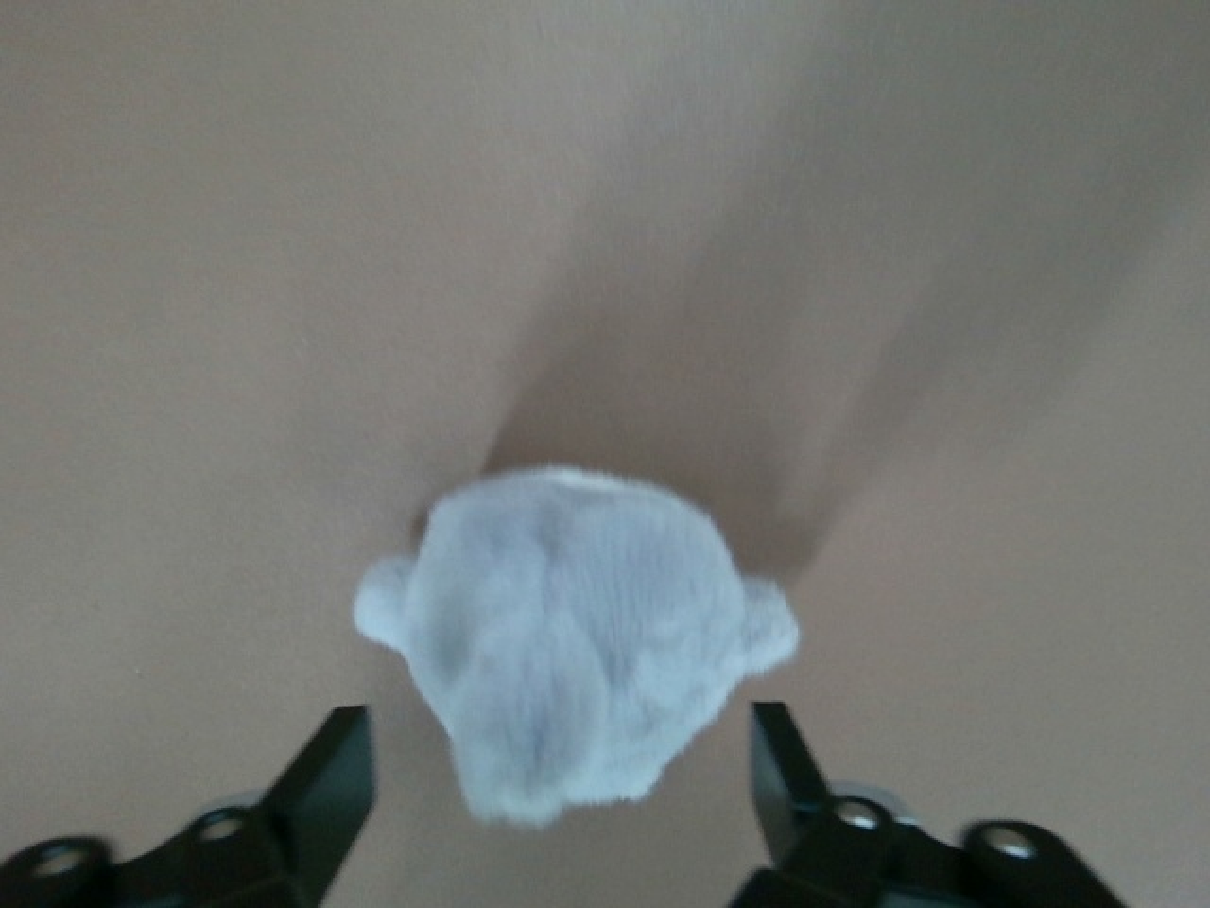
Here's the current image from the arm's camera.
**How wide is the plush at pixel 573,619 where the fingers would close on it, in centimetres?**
It's about 7.5 centimetres across.

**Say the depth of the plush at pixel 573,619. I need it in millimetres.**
Around 158 millimetres.

